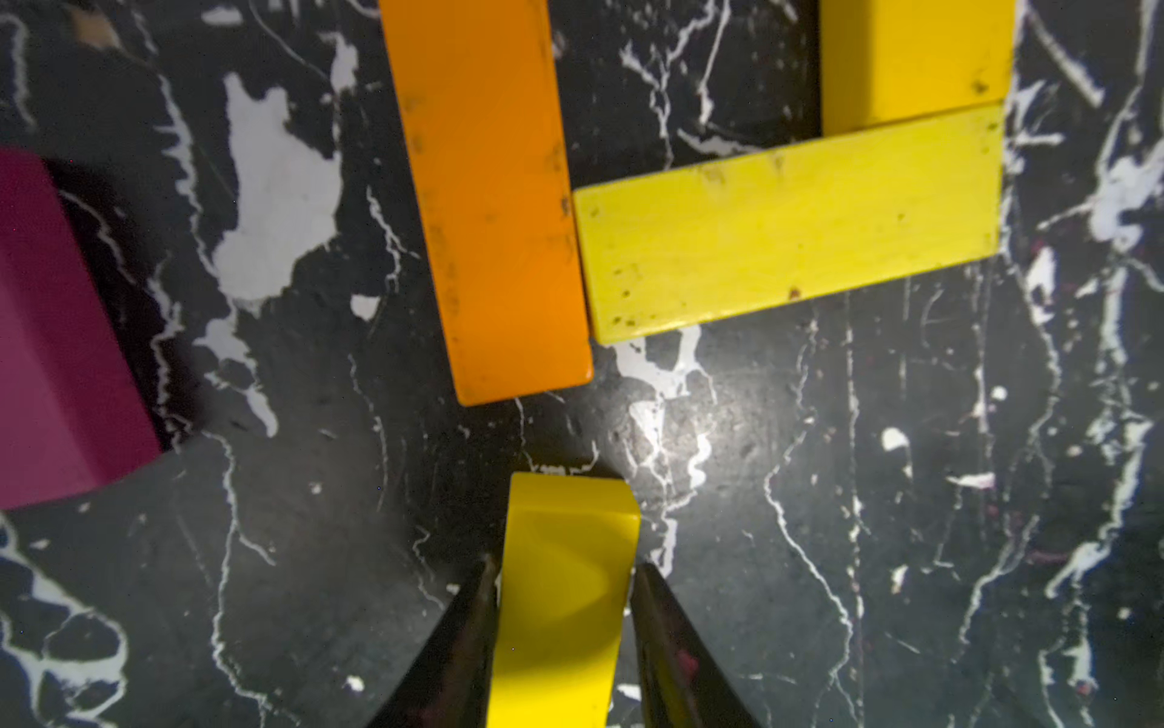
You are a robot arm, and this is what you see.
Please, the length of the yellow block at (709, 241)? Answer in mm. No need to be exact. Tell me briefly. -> Probably 88 millimetres.
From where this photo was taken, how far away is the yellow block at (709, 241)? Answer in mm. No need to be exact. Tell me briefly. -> Somewhere near 80 millimetres.
